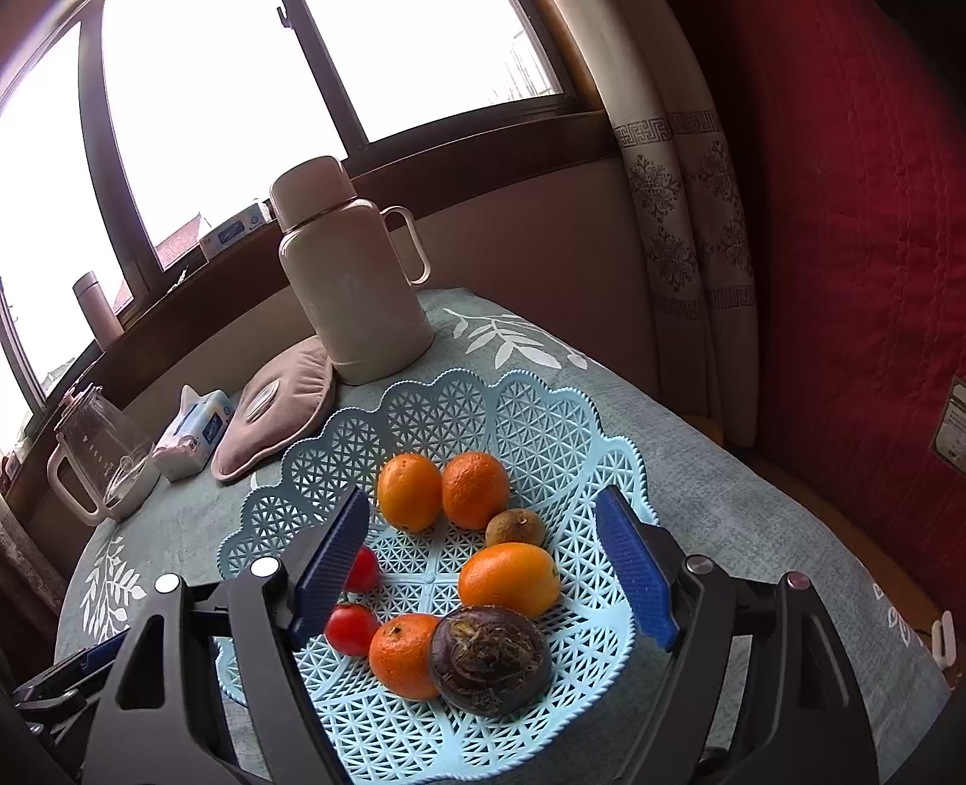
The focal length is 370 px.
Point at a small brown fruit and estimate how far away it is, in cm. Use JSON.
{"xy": [514, 524], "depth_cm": 16.2}
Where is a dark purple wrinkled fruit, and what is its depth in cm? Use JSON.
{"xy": [488, 653], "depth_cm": 9.6}
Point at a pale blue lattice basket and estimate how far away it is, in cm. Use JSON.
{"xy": [544, 434], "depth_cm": 19.1}
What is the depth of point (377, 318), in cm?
36.6
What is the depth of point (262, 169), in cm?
56.1
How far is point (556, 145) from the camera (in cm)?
61.1
